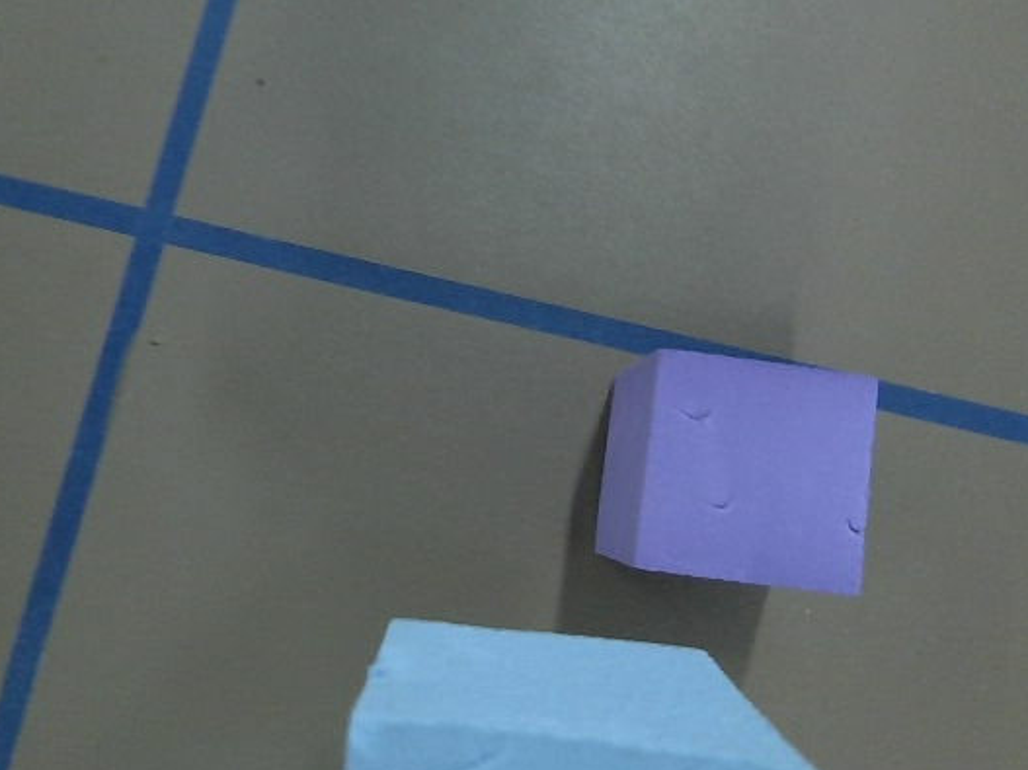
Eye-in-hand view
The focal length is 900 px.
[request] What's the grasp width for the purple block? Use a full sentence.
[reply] To fit around the purple block, the fingers should spread 7.2 cm.
